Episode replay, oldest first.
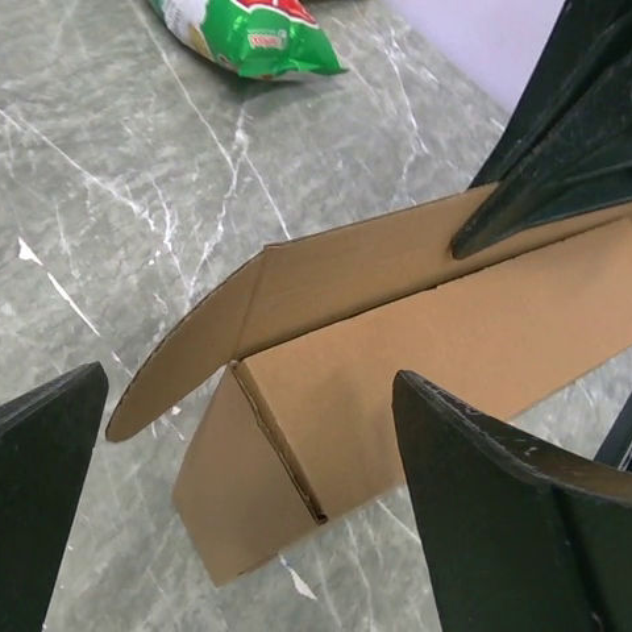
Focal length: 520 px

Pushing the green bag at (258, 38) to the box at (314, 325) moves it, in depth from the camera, closer
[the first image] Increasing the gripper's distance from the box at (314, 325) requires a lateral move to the left.
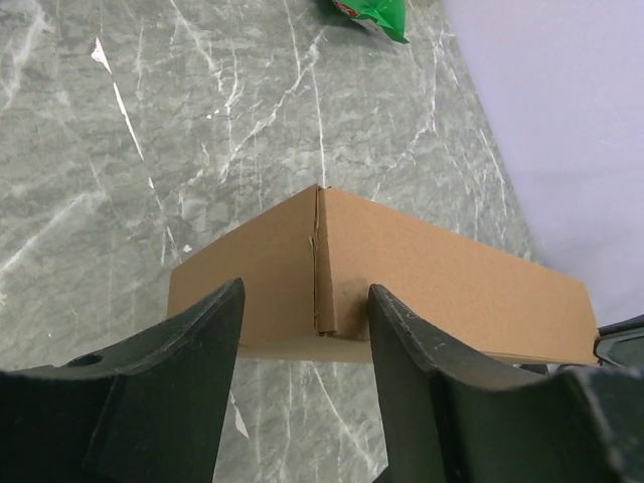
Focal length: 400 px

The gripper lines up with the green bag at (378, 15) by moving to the right.
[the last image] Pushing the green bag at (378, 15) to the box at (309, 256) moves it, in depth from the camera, closer
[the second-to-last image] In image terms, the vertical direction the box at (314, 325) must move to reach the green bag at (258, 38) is up.
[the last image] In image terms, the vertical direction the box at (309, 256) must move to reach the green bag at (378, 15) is up.
